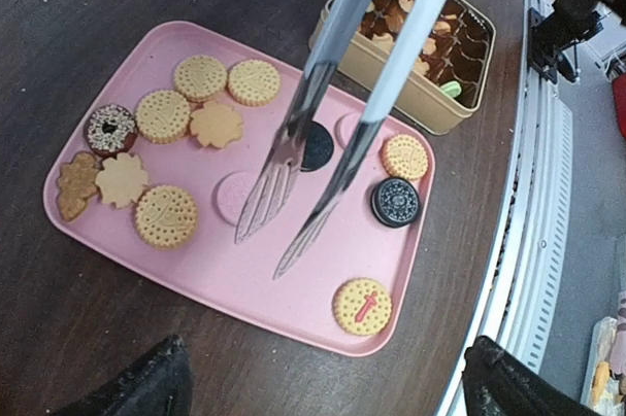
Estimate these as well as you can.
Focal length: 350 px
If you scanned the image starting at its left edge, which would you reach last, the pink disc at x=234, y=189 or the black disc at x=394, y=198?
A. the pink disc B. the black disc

B. the black disc

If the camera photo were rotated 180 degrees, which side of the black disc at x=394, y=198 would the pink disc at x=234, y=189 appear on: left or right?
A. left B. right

B. right

